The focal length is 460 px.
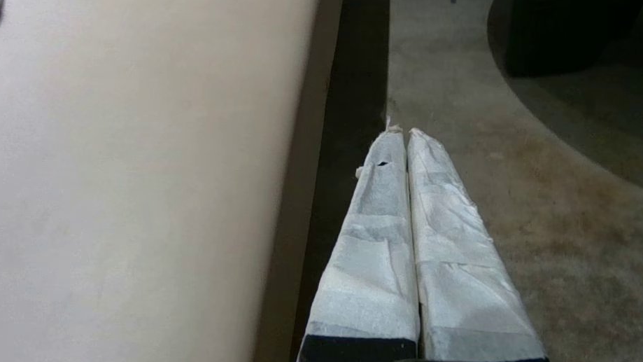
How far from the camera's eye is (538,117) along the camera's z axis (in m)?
0.99

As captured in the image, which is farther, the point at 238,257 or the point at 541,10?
the point at 541,10

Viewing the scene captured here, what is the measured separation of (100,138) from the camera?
420 millimetres

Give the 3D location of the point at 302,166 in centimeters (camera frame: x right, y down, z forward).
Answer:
(-2.0, -1.6, 50.2)

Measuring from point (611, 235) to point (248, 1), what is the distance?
747 mm

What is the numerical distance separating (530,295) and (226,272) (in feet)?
1.97

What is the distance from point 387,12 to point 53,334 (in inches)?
46.32

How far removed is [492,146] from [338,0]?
44.3 centimetres

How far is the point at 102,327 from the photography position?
31.7 cm

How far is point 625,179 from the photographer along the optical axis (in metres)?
0.88

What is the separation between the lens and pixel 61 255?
0.35 metres

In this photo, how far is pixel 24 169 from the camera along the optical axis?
0.40 metres

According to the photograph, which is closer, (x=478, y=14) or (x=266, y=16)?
(x=266, y=16)

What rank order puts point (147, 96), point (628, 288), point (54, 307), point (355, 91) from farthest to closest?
point (355, 91) > point (628, 288) > point (147, 96) > point (54, 307)

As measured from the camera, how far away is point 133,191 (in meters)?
0.38

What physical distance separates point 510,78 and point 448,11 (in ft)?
1.03

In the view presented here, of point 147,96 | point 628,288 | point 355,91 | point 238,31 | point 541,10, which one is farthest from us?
point 355,91

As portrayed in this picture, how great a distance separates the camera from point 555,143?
945 millimetres

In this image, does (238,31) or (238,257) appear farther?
(238,31)

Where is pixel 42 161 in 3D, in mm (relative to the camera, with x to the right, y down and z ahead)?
(-235, -17, 405)

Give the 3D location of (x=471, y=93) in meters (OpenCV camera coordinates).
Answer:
(0.358, -0.208, 1.054)

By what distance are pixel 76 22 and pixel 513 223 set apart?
2.478 ft

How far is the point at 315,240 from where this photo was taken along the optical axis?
2.767ft
